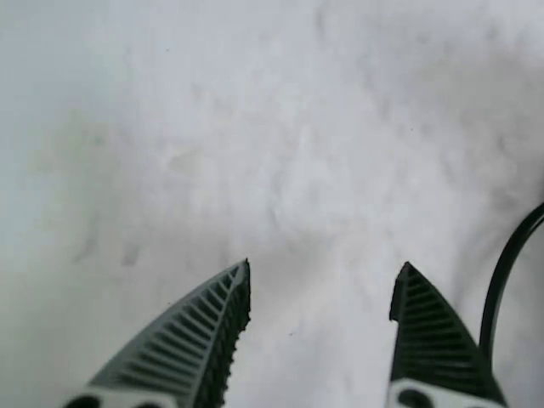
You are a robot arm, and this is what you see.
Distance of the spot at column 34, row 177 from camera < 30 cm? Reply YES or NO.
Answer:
YES.
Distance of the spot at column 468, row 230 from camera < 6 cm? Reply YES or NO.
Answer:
NO.
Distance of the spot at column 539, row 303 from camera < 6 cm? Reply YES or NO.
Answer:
NO.
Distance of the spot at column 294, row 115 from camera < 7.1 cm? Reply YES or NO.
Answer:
NO.
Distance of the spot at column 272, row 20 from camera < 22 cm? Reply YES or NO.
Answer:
YES.
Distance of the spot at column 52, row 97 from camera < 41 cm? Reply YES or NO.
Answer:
YES.
